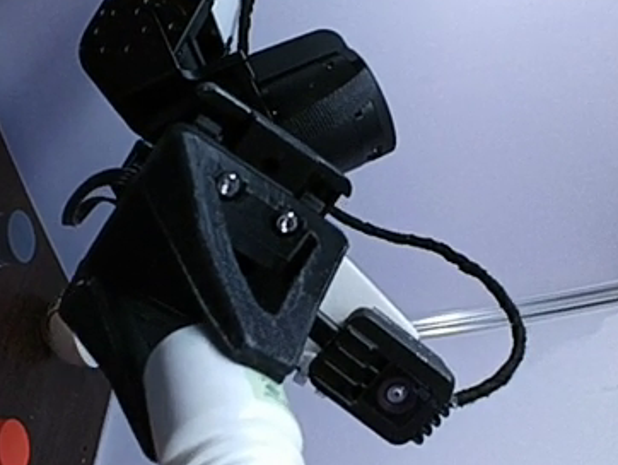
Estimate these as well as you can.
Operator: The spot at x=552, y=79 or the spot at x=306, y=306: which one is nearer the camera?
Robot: the spot at x=306, y=306
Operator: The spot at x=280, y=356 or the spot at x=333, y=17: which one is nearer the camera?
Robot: the spot at x=280, y=356
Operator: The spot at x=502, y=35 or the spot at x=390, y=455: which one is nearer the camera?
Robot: the spot at x=502, y=35
